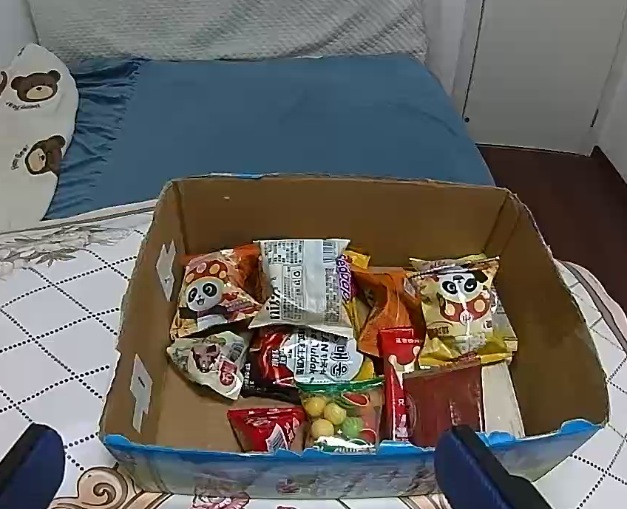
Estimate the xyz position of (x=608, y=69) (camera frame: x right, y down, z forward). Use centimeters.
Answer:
(156.7, -99.7, 189.0)

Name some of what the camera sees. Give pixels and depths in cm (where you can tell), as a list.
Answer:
- bear-print pillow [15, 141]: 113.2 cm
- open cardboard box [562, 355]: 32.3 cm
- red pack [266, 429]: 32.2 cm
- silver packet [307, 285]
- blue sheet [288, 119]
- small round table [7, 355]

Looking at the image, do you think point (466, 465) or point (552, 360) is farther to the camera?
point (552, 360)

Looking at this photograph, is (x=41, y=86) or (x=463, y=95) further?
(x=463, y=95)

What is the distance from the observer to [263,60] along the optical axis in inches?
63.73

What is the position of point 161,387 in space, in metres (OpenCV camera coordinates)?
(-0.126, 0.111, 0.355)

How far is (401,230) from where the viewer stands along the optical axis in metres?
0.446

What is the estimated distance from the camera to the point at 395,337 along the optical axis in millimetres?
393

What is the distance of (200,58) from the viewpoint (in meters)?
1.621

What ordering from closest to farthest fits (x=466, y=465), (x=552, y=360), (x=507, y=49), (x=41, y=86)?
1. (x=466, y=465)
2. (x=552, y=360)
3. (x=41, y=86)
4. (x=507, y=49)

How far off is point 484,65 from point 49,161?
181.3 centimetres

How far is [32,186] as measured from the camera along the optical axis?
3.590 ft

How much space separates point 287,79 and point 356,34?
1.339 ft

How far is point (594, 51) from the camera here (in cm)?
182.0

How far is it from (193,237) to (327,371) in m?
0.181

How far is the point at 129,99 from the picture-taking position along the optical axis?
1417 mm

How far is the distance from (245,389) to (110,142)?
1.146 meters

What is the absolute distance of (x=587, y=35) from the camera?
1.758 meters
